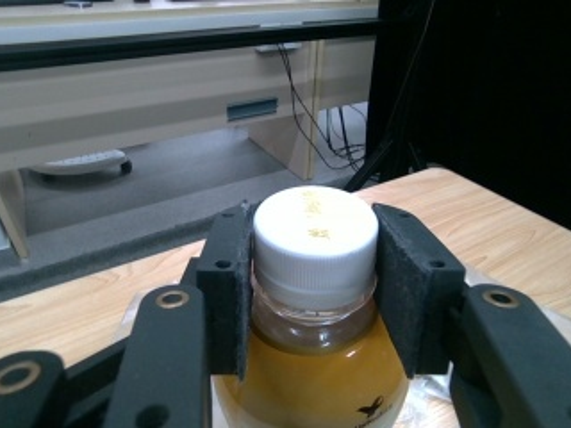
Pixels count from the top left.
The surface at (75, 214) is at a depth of 1.52 metres.
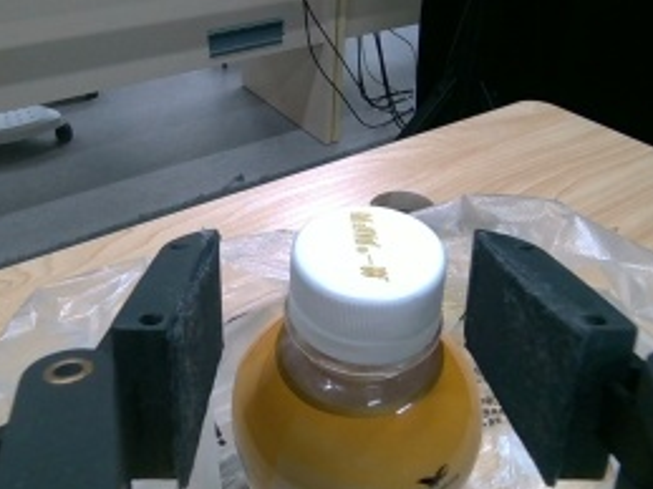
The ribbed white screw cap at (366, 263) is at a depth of 0.10 metres.
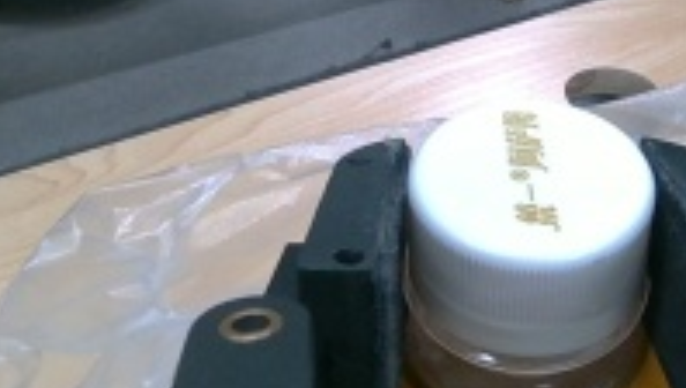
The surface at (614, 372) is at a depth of 0.08 metres.
